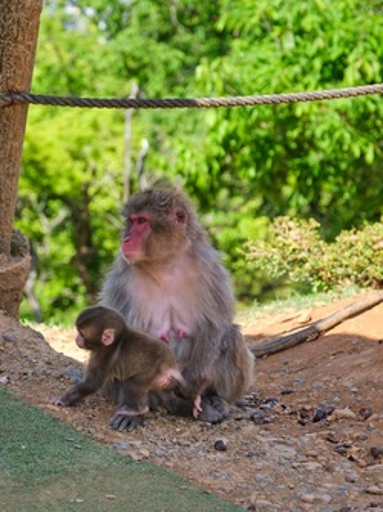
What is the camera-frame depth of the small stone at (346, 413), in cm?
553.1
